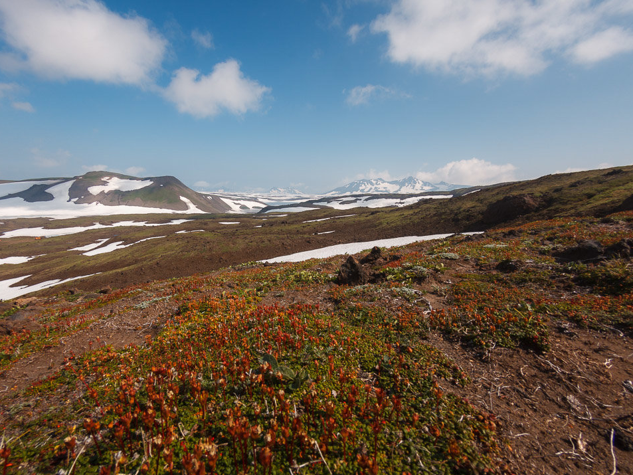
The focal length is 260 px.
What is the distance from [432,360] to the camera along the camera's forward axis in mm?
7812

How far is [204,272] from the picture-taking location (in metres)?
37.2

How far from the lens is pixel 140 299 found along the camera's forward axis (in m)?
14.8

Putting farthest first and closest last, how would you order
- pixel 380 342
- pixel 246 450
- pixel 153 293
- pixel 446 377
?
pixel 153 293 > pixel 380 342 > pixel 446 377 > pixel 246 450

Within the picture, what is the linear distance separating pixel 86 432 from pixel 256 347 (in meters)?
4.18

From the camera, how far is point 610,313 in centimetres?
988

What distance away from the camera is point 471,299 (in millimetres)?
12073

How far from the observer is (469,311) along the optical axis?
10478 millimetres

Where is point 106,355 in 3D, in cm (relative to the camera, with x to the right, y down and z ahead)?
(-698, 391, 780)

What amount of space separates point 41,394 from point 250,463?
6470mm

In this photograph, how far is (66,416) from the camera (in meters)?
5.14

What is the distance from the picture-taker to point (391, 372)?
7.03 m

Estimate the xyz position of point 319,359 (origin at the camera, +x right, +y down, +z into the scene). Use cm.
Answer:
(-2, 343, 735)

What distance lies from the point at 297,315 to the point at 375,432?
634 cm

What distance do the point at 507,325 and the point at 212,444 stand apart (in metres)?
9.52

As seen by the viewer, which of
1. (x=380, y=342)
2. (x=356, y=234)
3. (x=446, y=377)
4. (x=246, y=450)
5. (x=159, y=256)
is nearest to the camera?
(x=246, y=450)

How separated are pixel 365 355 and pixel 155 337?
772 cm

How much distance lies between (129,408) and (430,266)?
629 inches

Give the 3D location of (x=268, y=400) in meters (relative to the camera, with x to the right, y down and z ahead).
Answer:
(-1.13, 3.58, 5.60)

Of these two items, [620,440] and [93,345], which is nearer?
[620,440]

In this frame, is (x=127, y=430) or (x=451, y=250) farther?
(x=451, y=250)

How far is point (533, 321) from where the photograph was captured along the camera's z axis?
910 centimetres

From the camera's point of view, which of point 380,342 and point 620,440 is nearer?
point 620,440
